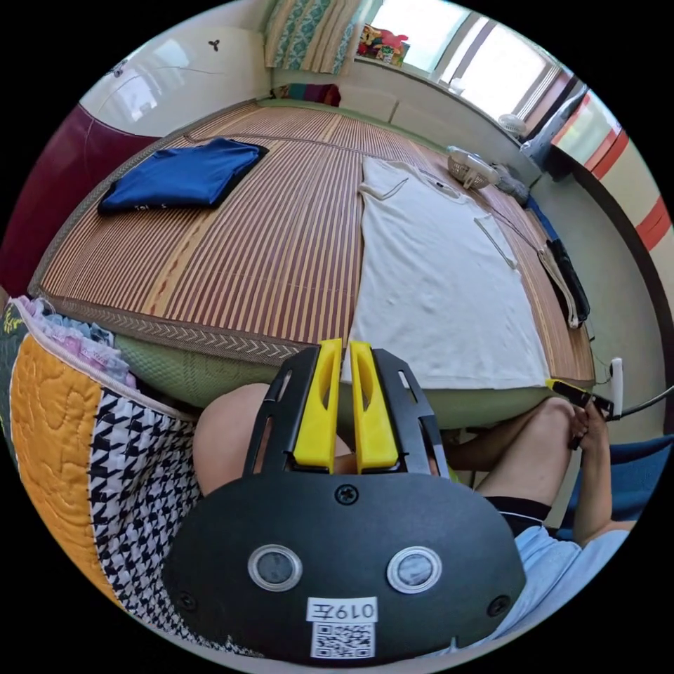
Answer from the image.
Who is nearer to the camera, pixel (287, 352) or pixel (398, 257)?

pixel (287, 352)

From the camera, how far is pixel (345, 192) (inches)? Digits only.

17.6

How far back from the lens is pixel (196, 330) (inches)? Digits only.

10.1

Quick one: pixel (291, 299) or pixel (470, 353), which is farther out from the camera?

pixel (470, 353)

